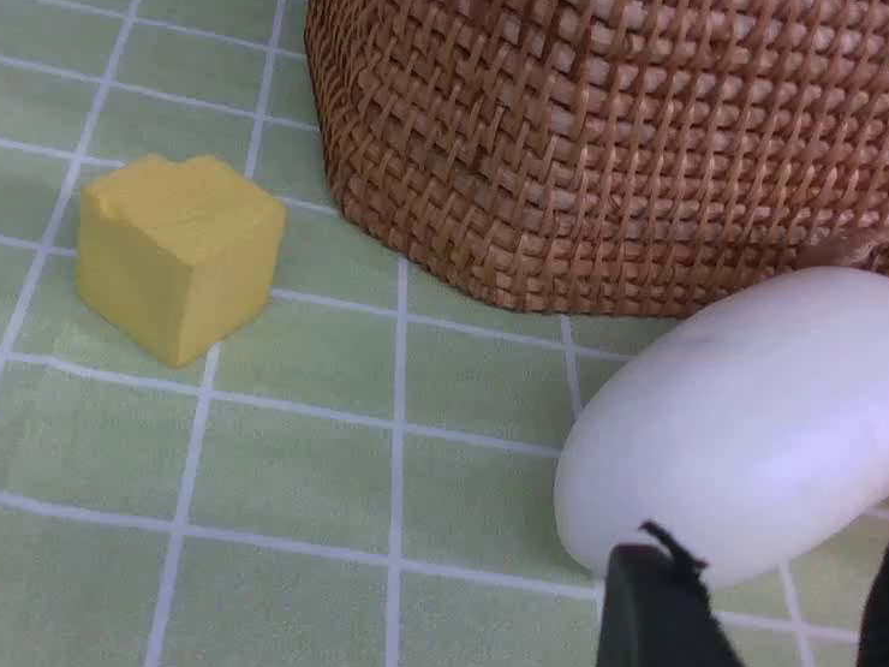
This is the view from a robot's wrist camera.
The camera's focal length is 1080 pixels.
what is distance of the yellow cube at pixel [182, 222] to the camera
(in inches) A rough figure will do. 10
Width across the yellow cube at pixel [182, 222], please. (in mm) 54
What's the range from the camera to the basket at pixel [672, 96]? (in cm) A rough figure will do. 26
